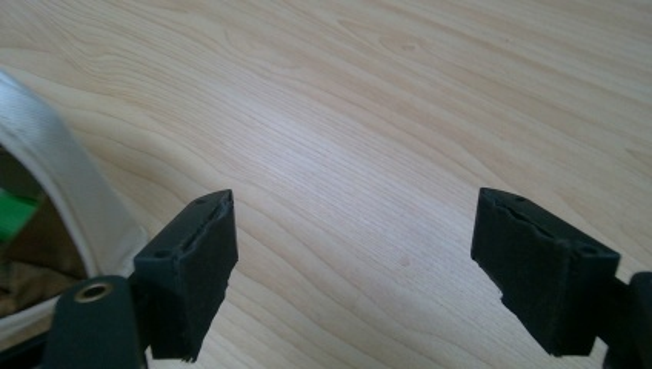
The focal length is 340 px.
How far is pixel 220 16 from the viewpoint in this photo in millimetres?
277

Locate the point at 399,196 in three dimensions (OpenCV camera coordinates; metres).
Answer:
(0.043, 0.007, 0.194)

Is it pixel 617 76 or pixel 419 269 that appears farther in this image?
pixel 617 76

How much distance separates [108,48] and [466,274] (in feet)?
0.987

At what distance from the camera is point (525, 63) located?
245 mm

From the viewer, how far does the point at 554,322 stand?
6.9cm

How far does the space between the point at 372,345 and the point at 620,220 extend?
0.511 feet

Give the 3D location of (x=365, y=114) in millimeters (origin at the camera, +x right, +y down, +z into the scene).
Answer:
(27, -47, 224)

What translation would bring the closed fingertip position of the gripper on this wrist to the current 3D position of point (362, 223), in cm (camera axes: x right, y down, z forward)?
(1.2, 1.5, 7.4)

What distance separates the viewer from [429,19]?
27.0 cm

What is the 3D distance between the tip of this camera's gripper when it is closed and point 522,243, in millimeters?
51

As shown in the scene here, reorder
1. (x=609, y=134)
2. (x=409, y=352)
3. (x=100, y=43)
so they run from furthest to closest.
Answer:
(x=100, y=43)
(x=609, y=134)
(x=409, y=352)

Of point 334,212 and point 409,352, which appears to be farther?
point 334,212

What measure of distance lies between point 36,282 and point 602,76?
14.43 inches

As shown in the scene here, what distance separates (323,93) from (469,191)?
116 mm

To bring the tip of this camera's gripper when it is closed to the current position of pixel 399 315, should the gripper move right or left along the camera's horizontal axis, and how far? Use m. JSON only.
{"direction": "right", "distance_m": 0.027}

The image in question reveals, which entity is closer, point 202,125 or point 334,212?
point 334,212

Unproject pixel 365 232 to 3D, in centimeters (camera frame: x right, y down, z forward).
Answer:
(2.2, 2.7, 18.3)

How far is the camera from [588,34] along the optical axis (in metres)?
0.258

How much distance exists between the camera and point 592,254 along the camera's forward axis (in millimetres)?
64

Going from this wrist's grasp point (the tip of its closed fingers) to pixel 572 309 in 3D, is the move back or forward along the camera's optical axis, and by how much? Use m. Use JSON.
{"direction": "back", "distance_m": 0.046}

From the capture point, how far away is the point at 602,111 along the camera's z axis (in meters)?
0.222

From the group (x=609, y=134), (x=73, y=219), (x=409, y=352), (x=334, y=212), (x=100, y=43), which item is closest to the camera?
(x=73, y=219)

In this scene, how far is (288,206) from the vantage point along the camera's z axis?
0.628 feet

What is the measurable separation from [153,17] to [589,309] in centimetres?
33.3

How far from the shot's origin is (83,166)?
0.419 feet

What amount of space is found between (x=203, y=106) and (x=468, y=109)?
180 mm
